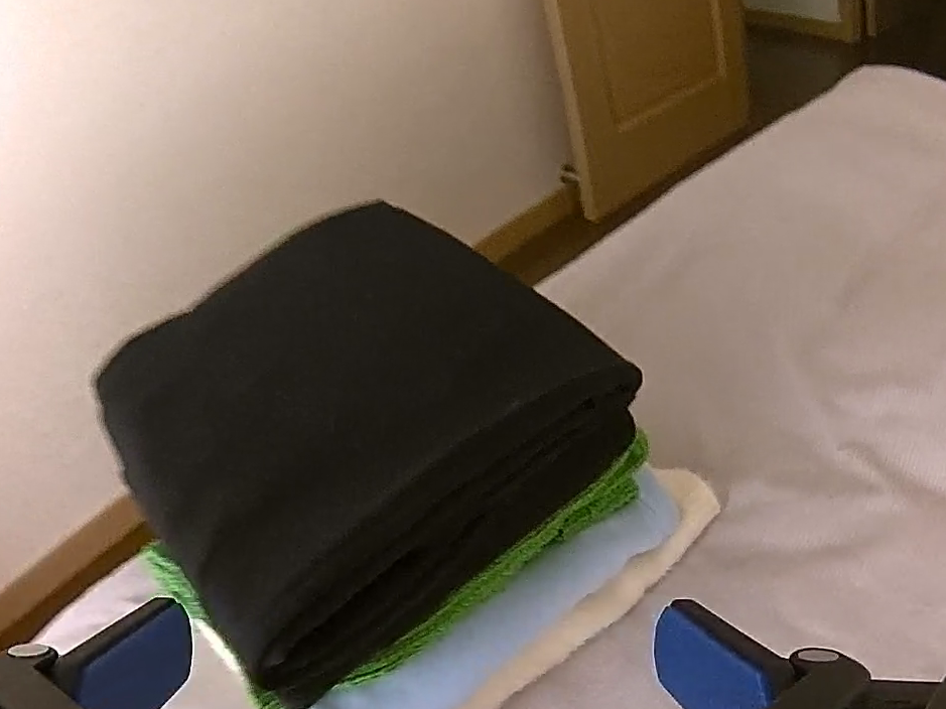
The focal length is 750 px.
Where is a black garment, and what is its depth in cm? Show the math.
Pixel: (371, 412)
Edge pixels: (174, 557), (531, 290)
Size in the image = √((531 - 174)² + (557 - 290)²) = 446 px
Real size ≈ 21.9 cm
Distance = focal length · real size / size in the image = 750 · 21.9 / 446 = 36.8 cm
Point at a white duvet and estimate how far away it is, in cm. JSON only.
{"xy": [930, 330], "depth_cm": 50.1}
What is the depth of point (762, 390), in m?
0.517
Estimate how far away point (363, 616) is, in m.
0.321
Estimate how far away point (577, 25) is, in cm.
151.7
